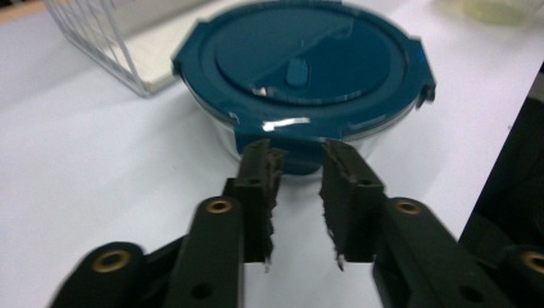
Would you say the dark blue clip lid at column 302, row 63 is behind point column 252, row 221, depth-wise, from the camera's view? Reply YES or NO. YES
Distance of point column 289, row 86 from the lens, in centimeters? around 14.9 centimeters
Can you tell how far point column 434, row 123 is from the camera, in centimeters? around 22.8 centimeters
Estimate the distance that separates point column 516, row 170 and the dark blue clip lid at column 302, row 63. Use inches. around 10.2 inches
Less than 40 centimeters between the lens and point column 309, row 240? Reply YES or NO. YES
